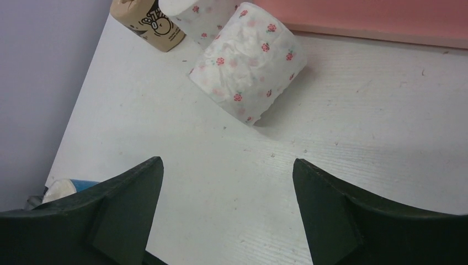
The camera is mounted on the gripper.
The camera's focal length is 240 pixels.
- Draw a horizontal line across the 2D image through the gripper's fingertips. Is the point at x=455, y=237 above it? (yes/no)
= no
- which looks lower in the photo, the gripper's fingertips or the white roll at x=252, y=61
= the gripper's fingertips
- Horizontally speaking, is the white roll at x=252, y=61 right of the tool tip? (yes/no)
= yes
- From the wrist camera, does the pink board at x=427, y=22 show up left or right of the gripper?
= right
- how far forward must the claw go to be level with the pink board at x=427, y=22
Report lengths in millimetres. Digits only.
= 161
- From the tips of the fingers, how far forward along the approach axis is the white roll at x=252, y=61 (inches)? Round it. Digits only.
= 6
